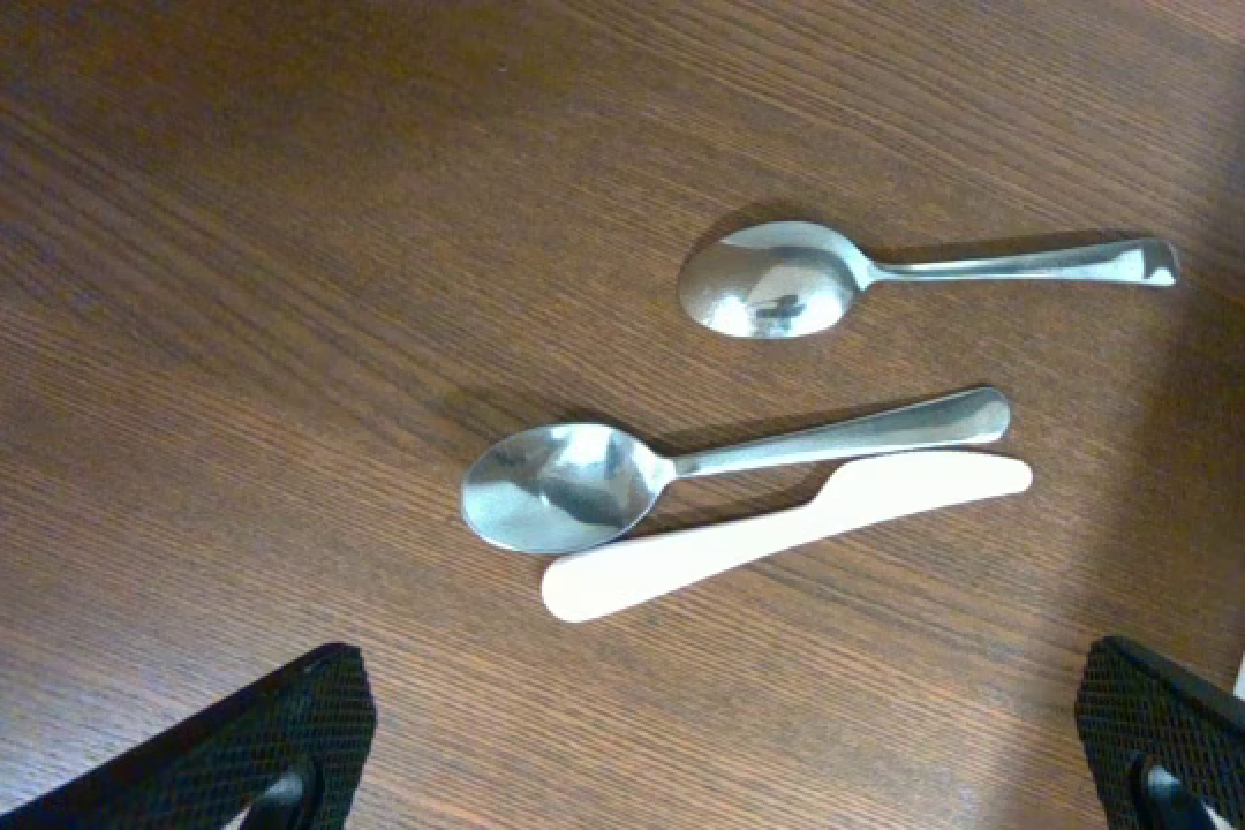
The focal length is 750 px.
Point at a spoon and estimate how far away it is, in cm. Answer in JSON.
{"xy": [771, 284], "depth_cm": 26.5}
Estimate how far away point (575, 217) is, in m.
0.271
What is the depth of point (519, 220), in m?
0.269
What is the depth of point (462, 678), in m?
0.248
